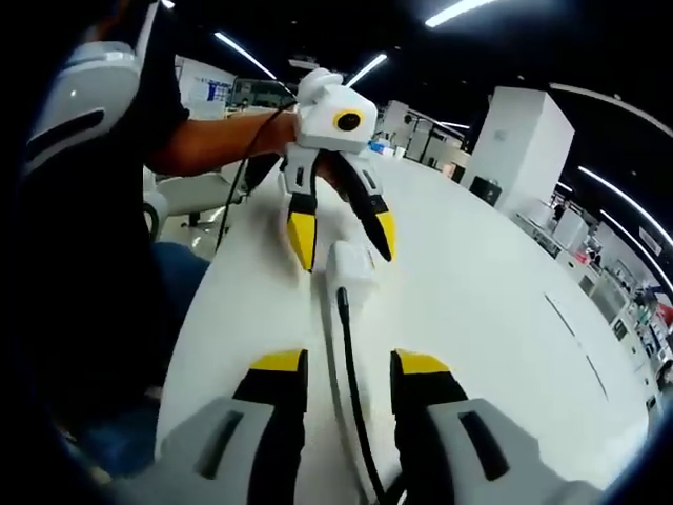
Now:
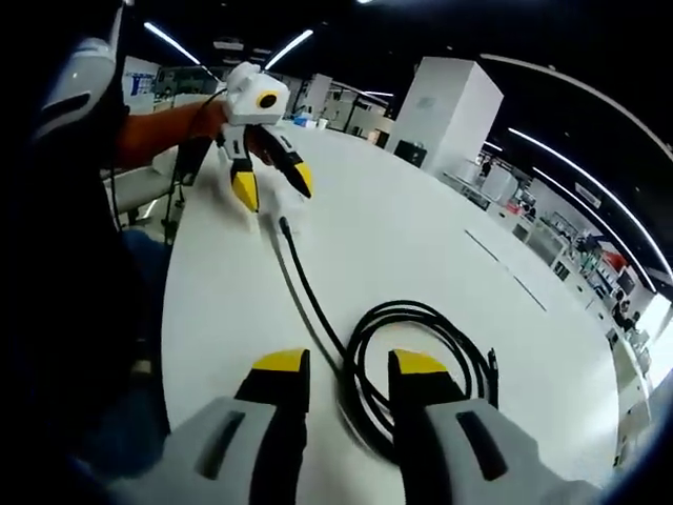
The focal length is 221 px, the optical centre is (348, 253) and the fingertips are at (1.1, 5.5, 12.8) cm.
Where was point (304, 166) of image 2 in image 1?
[388, 217]
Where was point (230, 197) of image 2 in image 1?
[285, 239]
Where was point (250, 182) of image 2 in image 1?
[308, 230]
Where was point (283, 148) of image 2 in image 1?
[364, 188]
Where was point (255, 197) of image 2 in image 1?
[310, 252]
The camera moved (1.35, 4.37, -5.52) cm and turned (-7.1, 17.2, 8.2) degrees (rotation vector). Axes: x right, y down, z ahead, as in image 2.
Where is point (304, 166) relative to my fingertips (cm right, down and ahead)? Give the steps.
In image 1: (388, 217)
Lens distortion: too large to triangulate
Estimated depth ≈ 29.1 cm
Right of the camera ≈ -6.3 cm
Down from the camera ≈ -12.2 cm
Offset = (right, down, depth) - fingertips = (-6.3, -12.2, 29.1) - (1.1, 5.5, 12.8) = (-7.4, -17.7, 16.3) cm
Between the fingers? no
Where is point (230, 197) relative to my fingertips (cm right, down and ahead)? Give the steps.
In image 1: (285, 239)
Lens distortion: too large to triangulate
Estimated depth ≈ 27.2 cm
Right of the camera ≈ -16.6 cm
Down from the camera ≈ -7.9 cm
Offset = (right, down, depth) - fingertips = (-16.6, -7.9, 27.2) - (1.1, 5.5, 12.8) = (-17.7, -13.4, 14.4) cm
Between the fingers? no
